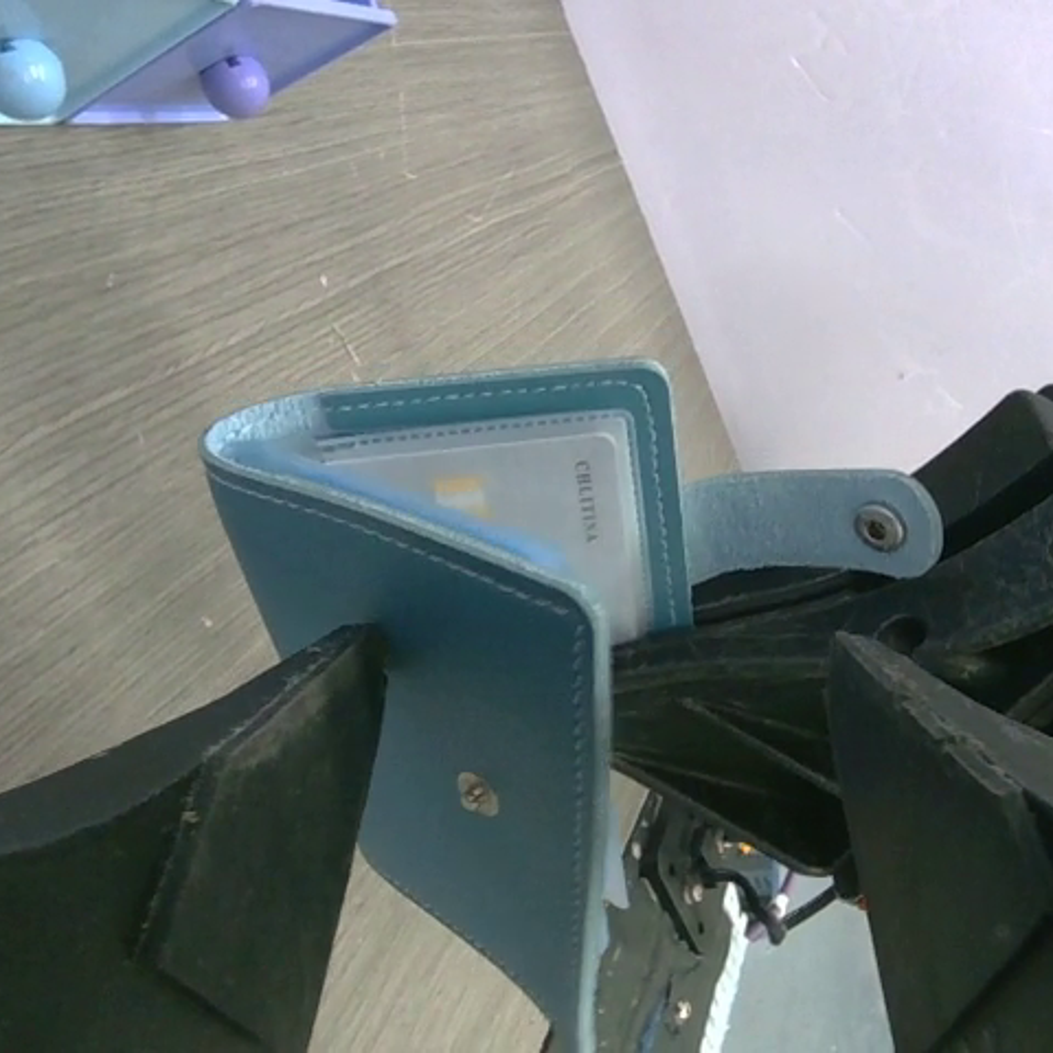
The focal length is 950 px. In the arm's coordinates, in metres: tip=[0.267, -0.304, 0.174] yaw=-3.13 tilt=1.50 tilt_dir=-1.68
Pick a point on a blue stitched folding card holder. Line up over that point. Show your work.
Blue stitched folding card holder: at (490, 659)
Spot straight below the gripper: (17, 796)
Gap right in the image: about -0.022 m, after correcting for the viewing angle (in raw pixels, the point is right of the landing spot)
Gap up in the image: about -0.010 m, after correcting for the viewing angle (in raw pixels, the point is above the landing spot)
Image right, in the arm's axes = (cos(yaw), sin(yaw)) = (cos(-3.13), sin(-3.13)) = (-1.000, -0.012)
Image up, in the arm's axes = (-sin(yaw), cos(yaw)) = (0.012, -1.000)
Move = gap right * image right + gap up * image up = -0.022 * (-1.000, -0.012) + (-0.010) * (0.012, -1.000) = (0.022, 0.010) m
Goal = tip + move = (0.267, -0.304) + (0.022, 0.010) = (0.289, -0.294) m
Length of the move = sqrt(0.022^2 + 0.010^2) = 0.024 m
Lined up before the move (within 0.02 m)? 0.024 >= 0.02, so no
